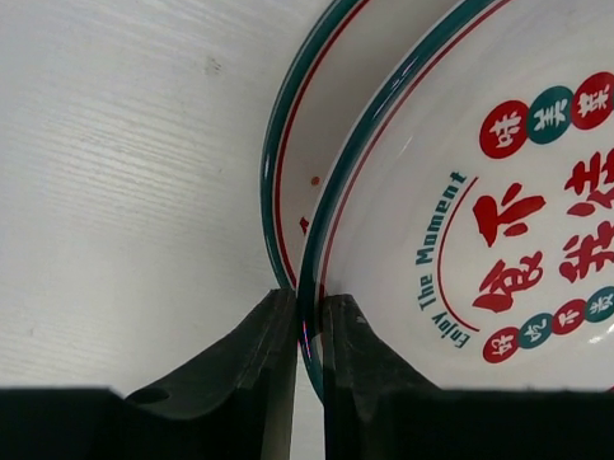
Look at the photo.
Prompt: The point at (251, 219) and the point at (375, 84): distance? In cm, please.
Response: It's about 7.4 cm.

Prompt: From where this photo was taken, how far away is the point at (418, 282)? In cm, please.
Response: 16.5 cm or so.

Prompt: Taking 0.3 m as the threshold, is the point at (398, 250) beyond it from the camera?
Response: Nope

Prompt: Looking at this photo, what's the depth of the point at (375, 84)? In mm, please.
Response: 173 mm, roughly.

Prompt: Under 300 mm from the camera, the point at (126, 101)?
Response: Yep

